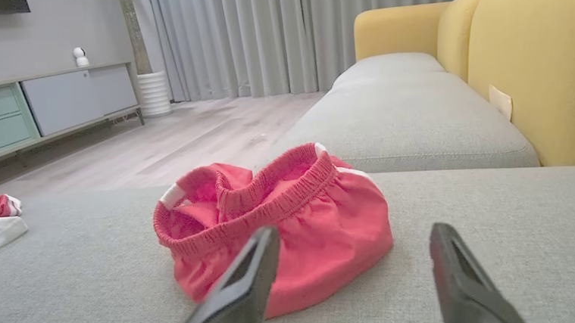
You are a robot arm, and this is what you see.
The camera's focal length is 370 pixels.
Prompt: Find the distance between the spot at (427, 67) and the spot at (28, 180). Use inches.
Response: 85.6

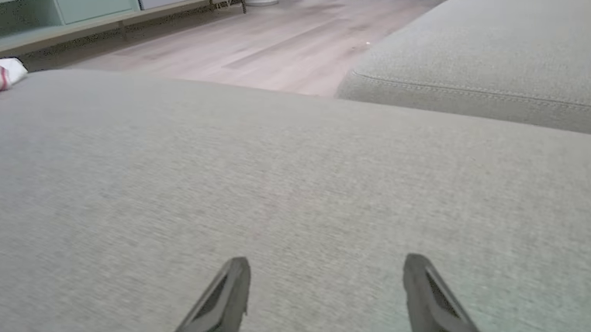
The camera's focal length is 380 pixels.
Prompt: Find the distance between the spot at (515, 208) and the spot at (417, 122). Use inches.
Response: 4.6

